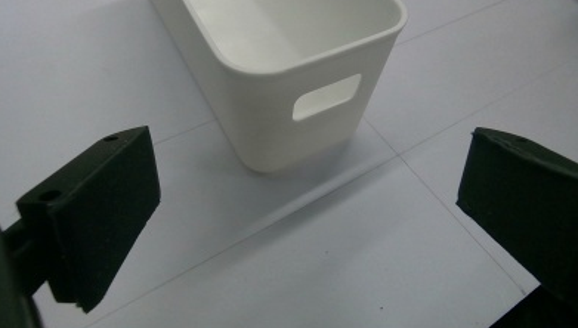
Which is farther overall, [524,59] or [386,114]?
[524,59]

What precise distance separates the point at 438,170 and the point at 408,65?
0.105 meters

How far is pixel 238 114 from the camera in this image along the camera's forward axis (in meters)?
0.159

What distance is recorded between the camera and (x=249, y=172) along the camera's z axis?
0.212 meters

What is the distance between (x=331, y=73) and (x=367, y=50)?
0.019 m

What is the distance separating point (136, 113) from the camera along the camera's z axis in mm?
236

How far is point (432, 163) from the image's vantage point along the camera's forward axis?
221 mm

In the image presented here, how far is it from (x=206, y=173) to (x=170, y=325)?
0.091 meters

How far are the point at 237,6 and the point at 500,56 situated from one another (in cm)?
24.6

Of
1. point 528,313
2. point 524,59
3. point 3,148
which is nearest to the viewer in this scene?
point 528,313

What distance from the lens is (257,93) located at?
0.138 metres

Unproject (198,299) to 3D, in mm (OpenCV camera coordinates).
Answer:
(-47, 71, 167)

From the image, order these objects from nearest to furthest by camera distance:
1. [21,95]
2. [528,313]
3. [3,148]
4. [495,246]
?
[528,313]
[495,246]
[3,148]
[21,95]

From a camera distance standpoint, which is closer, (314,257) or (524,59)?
(314,257)

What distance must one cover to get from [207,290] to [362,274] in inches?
3.36

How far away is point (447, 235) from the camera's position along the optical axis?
0.193m

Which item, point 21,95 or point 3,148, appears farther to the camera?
point 21,95

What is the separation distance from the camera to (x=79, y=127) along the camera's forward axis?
22.6 centimetres

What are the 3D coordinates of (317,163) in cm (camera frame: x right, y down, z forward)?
(1.9, 0.0, 21.7)

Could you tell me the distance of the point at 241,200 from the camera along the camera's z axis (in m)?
0.200

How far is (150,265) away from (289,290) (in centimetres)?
7.8

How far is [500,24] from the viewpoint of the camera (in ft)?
1.021

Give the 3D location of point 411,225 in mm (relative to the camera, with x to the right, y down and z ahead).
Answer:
(75, 38, 195)
